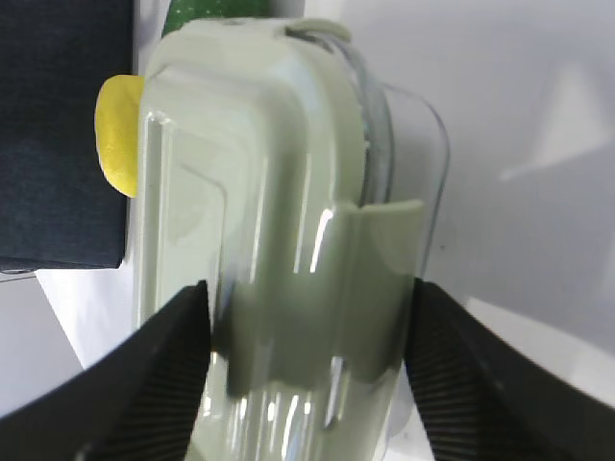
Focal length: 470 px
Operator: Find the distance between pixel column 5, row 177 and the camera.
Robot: 0.287 m.
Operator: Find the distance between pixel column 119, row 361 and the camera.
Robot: 0.081 m.
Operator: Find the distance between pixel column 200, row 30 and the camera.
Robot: 0.122 m.
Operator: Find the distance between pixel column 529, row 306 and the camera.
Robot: 0.128 m.
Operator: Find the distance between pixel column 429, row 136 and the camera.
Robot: 0.148 m.
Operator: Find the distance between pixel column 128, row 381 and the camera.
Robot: 0.075 m.
